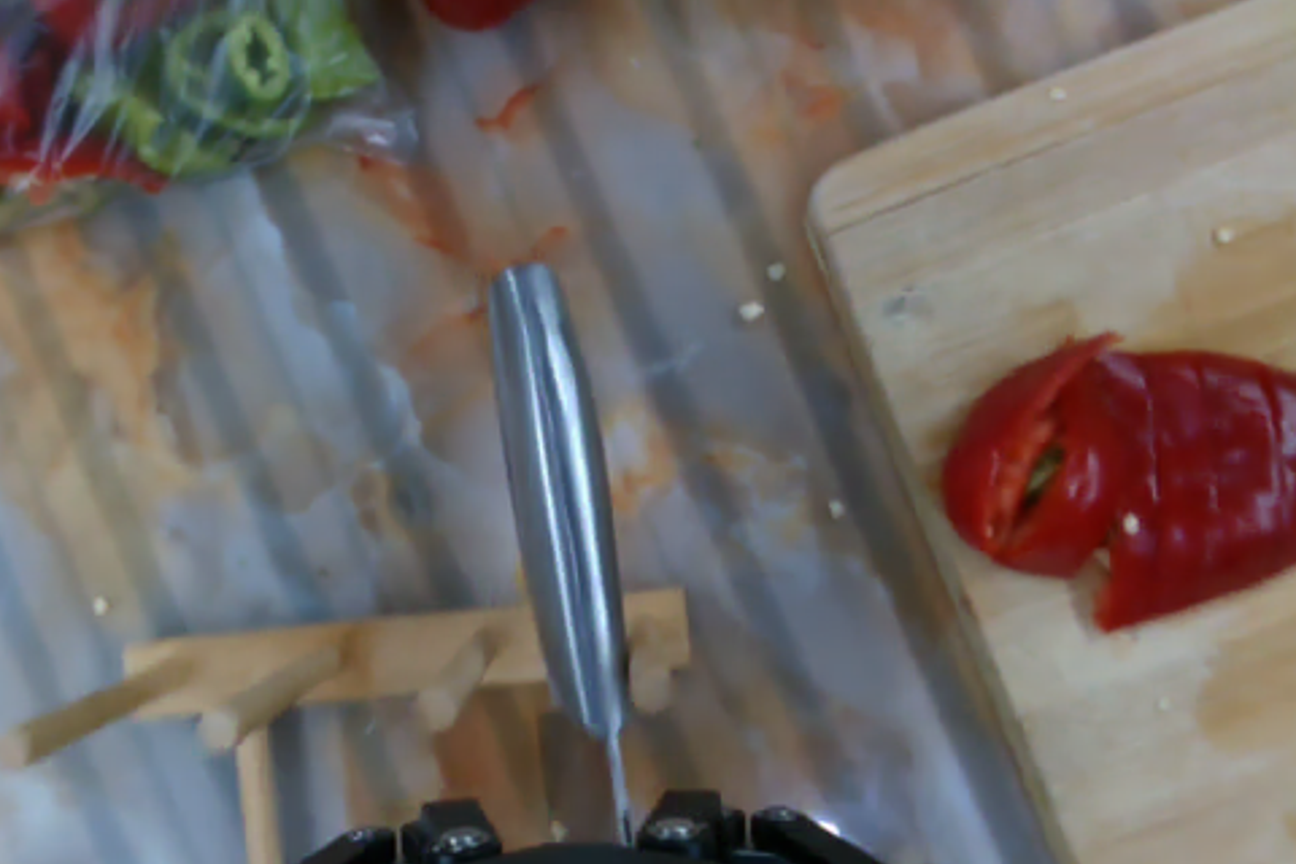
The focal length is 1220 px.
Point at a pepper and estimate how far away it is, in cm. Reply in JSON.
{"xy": [1221, 463], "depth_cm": 31.5}
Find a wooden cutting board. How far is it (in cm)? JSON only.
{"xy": [1178, 201], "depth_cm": 32.8}
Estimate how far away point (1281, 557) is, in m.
0.319
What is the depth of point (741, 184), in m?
0.350
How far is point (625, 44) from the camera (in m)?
0.351
